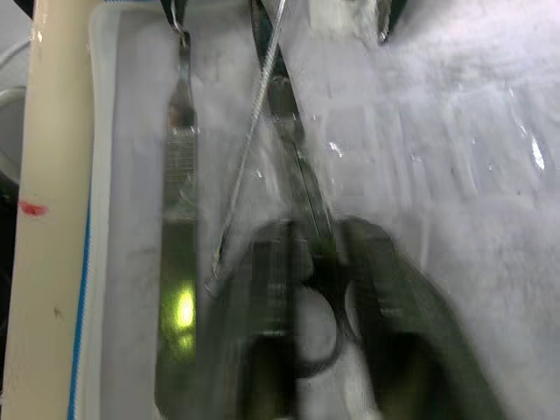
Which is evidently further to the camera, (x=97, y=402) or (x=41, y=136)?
(x=41, y=136)

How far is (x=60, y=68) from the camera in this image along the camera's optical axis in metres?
0.130

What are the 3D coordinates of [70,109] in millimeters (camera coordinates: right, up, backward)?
(-78, 36, -126)

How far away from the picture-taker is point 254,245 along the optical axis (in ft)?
0.281

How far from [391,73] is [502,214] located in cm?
5.8

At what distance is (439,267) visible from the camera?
100 mm

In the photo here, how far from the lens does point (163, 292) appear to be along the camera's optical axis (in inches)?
4.02

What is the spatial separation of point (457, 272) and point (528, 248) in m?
0.022

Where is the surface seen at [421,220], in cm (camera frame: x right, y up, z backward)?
(4.3, -0.4, -10.4)

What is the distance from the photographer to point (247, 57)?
122 mm

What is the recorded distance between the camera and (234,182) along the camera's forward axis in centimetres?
11.0

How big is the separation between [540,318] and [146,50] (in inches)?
6.05

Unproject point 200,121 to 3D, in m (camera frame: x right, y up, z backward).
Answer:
(-0.027, 0.029, -0.117)

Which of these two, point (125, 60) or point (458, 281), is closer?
point (458, 281)

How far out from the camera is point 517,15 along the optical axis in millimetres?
119

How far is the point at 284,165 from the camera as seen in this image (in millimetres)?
111

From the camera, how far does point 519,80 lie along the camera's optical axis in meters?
0.113

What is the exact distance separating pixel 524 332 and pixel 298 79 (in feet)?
0.339

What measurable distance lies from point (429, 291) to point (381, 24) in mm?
99

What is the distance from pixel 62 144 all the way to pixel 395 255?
0.118m
